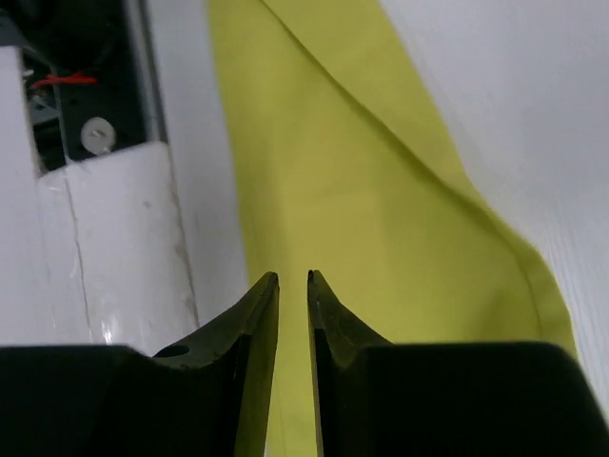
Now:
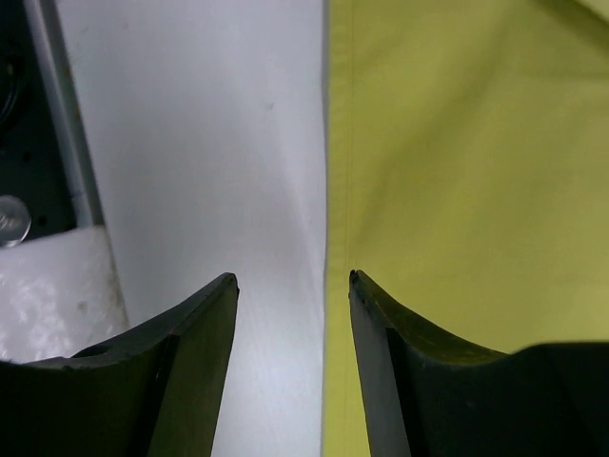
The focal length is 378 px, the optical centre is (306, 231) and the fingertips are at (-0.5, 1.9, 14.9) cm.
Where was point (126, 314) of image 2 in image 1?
[179, 210]
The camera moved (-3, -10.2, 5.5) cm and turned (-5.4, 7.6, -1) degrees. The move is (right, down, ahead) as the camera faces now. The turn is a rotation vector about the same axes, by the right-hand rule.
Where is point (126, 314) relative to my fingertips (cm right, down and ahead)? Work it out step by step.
In image 1: (179, 210)
Lens distortion: small
With the camera's turn undone = (179, 210) rotated by (5.4, -7.6, 1) degrees = (119, 169)
Shift in y = 169 - 314 = -145 px
Pixels from centre = 169 - 231 = -62 px
Depth = (focal length · move down - pixels from centre · move ahead) / shift = (378 · (-10.2) - (-62) · 5.5) / (-145) = (-3855.6 - (-341)) / (-145) = -3514.6 / (-145) = 24.2 cm
Right of the camera = (x - centre x) · depth / focal length = (126 - 306) · 24.2 / 378 = -11.5 cm
Down from the camera = (y - centre y) · depth / focal length = (314 - 231) · 24.2 / 378 = 5.3 cm
Offset = (right, down, depth) - fingertips = (-11.5, 5.3, 24.2) - (-0.5, 1.9, 14.9) = (-11.0, 3.4, 9.3) cm
Would the fingertips close on that exact spot? no
